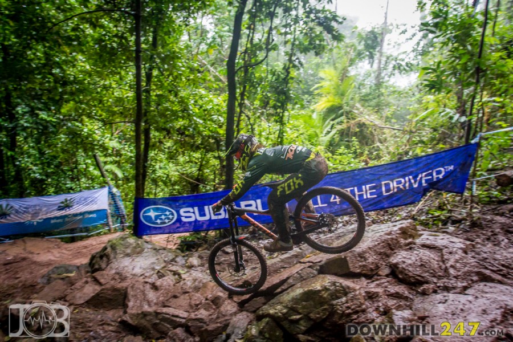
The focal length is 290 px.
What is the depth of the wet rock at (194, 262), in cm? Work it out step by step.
Edge pixels: (186, 262), (201, 262)
Physical size ~ 29.5 cm
Size in the image = 201 - 186 = 15 px
Depth = focal length * physical size / size in the image = 290 * 29.5 / 15 = 570.3 cm
